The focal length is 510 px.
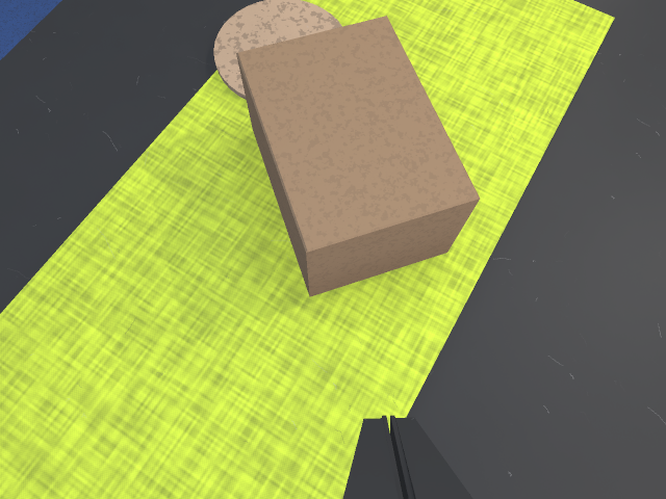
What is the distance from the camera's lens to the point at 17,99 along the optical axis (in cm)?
31.4

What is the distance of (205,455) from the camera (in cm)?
23.7

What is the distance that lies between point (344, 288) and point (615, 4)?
28.4 cm

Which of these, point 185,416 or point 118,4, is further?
point 118,4

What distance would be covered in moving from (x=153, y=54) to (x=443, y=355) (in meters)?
0.26

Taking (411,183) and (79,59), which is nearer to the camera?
(411,183)

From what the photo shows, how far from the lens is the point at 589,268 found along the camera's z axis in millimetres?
278

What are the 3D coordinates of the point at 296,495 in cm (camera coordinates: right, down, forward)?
(-1.7, 11.2, 23.1)

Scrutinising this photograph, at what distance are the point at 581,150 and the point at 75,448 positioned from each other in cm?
31.9

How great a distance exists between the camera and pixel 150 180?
0.29m

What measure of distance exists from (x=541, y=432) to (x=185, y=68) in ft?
0.97

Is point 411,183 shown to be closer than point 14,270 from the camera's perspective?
Yes

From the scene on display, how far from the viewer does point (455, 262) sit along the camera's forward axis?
27.6cm

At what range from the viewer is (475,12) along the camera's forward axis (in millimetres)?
346

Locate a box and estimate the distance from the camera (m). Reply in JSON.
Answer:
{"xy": [354, 153], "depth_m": 0.226}

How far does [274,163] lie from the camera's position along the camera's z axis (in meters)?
0.23

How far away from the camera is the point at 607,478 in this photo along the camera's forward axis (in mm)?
238

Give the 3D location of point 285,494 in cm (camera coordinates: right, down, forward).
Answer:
(-2.2, 11.2, 23.1)
